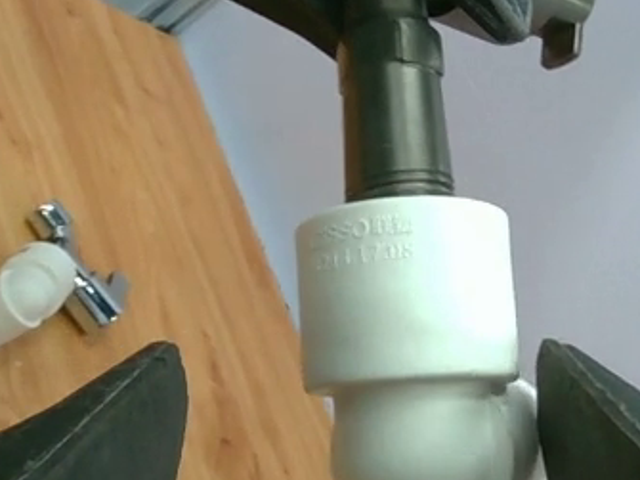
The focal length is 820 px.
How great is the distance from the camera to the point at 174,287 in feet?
2.027

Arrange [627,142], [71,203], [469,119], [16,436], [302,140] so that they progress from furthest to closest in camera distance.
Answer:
[302,140], [469,119], [627,142], [71,203], [16,436]

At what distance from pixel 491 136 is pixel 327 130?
0.162 m

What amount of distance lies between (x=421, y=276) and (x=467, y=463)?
2.9cm

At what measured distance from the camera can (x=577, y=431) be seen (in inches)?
4.52

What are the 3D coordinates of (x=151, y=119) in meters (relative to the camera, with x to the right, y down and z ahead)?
(-0.144, -0.104, 0.722)

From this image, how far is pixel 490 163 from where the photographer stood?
69.7 centimetres

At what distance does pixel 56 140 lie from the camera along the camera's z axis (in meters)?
0.593

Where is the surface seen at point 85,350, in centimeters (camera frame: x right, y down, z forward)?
(-14.2, 6.8, 50.5)

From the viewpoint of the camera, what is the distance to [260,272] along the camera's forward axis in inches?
29.15

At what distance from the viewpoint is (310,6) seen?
0.508ft

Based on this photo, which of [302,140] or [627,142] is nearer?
[627,142]

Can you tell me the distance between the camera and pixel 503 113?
697 mm

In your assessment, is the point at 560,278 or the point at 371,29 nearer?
the point at 371,29

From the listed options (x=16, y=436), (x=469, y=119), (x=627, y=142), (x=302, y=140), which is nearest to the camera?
(x=16, y=436)

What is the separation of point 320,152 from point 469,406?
66.5 centimetres

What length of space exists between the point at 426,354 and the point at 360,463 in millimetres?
20

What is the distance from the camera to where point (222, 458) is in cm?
55.8

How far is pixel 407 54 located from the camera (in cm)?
14.5

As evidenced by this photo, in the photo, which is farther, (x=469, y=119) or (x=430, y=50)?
(x=469, y=119)

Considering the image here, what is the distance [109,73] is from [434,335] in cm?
63.0

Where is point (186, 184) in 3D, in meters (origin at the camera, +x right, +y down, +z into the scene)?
(-0.112, -0.047, 0.709)

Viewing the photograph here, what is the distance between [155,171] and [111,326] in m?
0.184
